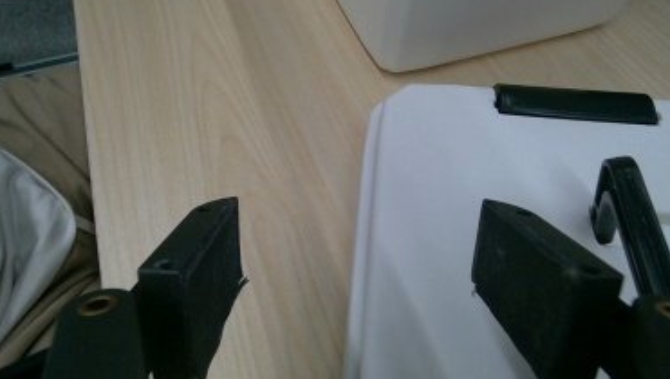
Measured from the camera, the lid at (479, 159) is 168 millimetres away.
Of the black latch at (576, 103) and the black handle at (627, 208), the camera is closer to the black handle.
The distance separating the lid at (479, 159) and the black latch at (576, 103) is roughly 57 millimetres.
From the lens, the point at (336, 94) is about 223 millimetres away.
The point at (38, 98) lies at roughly 313 millimetres from the camera.
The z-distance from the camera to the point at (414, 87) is 189 millimetres.
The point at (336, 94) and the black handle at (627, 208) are 152 millimetres apart.
